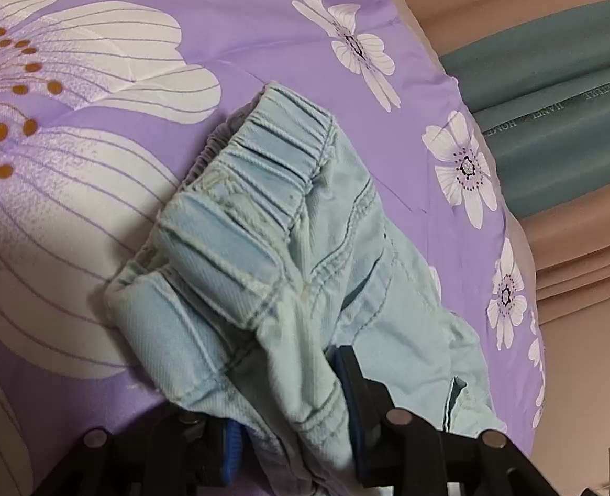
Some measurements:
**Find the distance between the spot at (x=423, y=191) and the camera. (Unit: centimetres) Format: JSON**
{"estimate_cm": 37.4}

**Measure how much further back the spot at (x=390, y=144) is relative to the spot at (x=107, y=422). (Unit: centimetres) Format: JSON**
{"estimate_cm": 26.9}

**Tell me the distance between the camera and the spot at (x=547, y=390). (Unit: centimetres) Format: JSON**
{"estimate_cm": 112.2}

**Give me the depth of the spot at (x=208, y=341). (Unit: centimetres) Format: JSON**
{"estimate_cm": 7.6}

